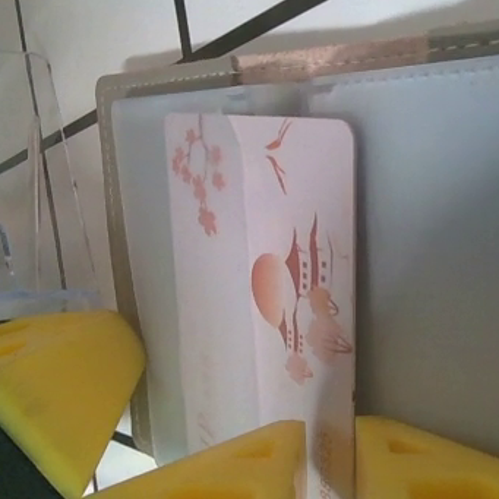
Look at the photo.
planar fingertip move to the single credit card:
Left by 1.1 centimetres and up by 2.2 centimetres
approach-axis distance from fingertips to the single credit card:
1.8 centimetres
